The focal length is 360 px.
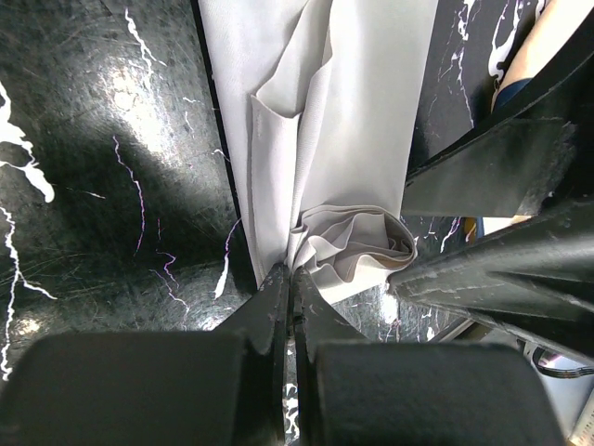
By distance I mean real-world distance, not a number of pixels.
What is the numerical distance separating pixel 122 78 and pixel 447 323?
0.26 m

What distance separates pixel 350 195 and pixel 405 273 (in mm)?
41

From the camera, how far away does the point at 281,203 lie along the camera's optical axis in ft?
0.42

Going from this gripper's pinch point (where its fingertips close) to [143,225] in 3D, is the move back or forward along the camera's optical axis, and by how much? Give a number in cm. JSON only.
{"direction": "back", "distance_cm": 3.0}

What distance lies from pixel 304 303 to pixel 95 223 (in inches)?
2.72

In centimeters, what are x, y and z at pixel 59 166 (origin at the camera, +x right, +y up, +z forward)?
(-6.7, 1.7, 10.1)

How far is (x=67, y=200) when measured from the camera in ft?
0.34

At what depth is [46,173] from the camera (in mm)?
100

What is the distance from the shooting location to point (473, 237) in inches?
9.42

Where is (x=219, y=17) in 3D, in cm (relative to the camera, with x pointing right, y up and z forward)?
(-2.3, 6.2, 10.6)

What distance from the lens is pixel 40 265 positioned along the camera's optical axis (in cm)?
10.7

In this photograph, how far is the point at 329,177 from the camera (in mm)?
147

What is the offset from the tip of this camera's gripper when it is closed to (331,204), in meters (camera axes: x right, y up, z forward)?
(0.016, 0.028, 0.002)

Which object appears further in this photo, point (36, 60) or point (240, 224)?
point (240, 224)

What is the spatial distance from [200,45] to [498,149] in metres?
0.12

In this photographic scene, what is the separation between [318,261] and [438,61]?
11.1cm

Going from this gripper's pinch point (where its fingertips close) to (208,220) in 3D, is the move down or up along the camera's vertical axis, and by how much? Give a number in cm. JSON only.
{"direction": "up", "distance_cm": 2.1}

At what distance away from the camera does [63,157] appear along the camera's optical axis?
0.10m

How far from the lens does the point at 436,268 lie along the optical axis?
0.13 m

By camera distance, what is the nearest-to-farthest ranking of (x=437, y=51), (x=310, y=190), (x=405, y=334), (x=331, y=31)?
(x=331, y=31)
(x=310, y=190)
(x=437, y=51)
(x=405, y=334)

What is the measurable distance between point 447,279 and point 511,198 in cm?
5.9

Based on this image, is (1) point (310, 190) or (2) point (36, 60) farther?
(1) point (310, 190)

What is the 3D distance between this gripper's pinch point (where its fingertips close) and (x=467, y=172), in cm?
8.6

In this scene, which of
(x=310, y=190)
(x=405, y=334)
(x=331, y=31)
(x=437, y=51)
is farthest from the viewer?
(x=405, y=334)

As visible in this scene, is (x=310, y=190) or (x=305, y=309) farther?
(x=310, y=190)

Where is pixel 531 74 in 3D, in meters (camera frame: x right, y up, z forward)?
(0.127, 0.083, 0.195)

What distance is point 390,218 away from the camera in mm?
161
